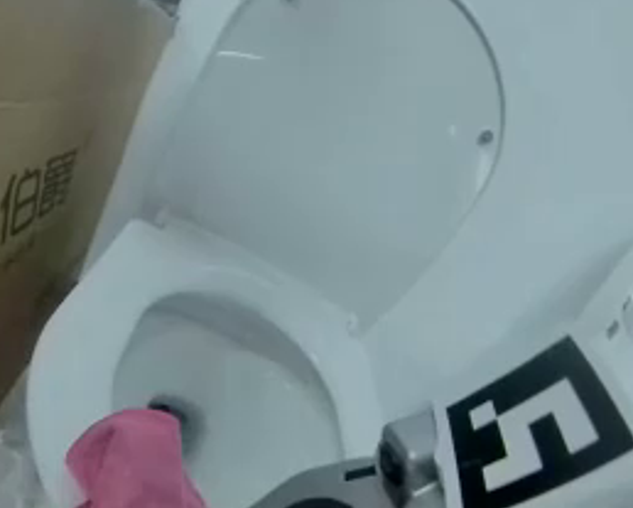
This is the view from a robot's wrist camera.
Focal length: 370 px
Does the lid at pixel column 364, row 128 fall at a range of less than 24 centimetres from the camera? No.
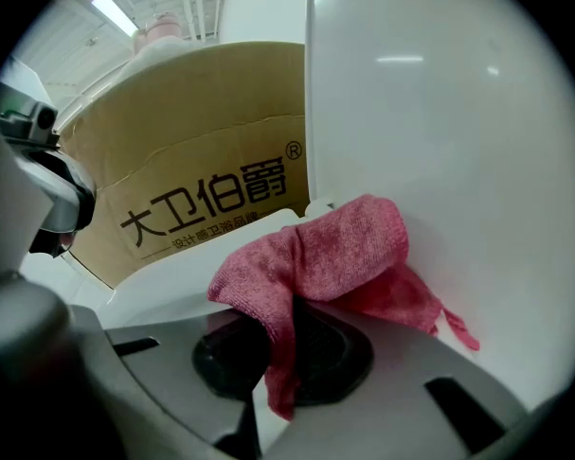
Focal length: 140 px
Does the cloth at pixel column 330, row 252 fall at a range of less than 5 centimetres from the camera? No.
